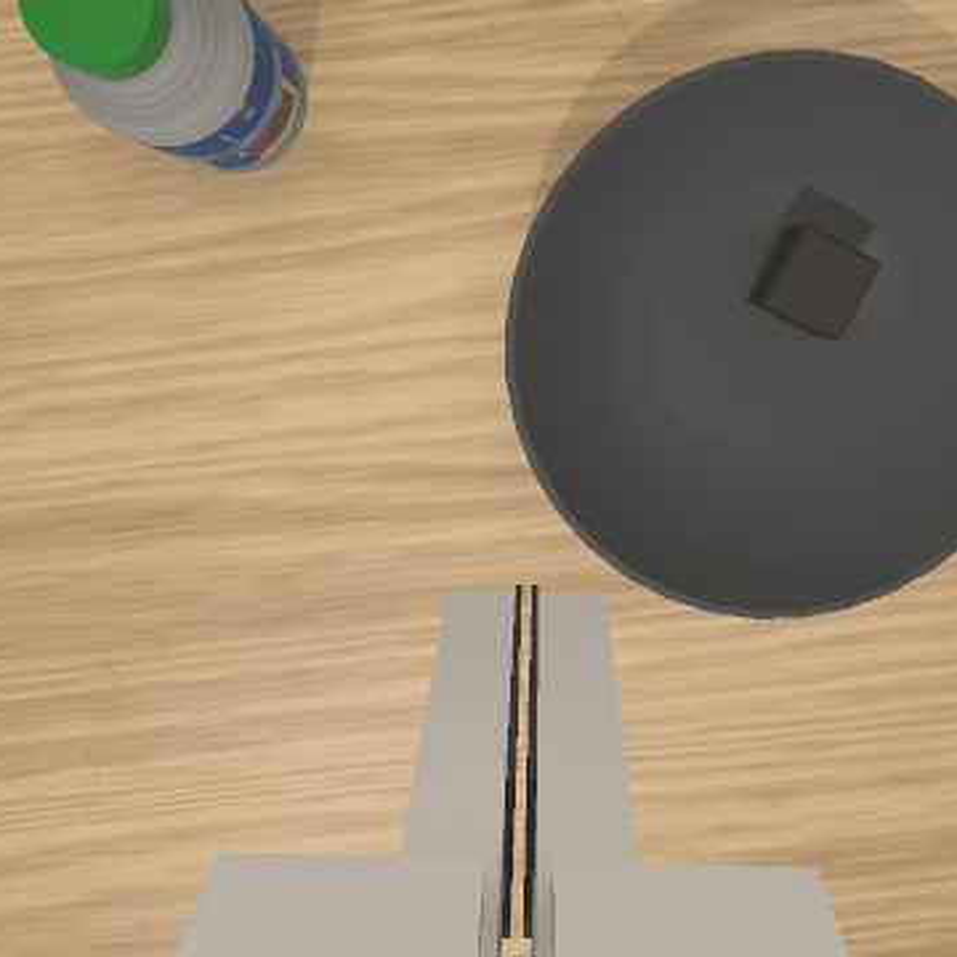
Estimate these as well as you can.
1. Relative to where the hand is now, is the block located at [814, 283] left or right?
Right
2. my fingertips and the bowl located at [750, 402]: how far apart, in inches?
~10.7 in
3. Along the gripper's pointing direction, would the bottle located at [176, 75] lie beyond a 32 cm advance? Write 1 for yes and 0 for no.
0
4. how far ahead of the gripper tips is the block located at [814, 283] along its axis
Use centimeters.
~23.3 cm
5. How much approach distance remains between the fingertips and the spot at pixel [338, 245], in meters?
~0.264 m
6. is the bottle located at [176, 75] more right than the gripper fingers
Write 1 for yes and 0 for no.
0
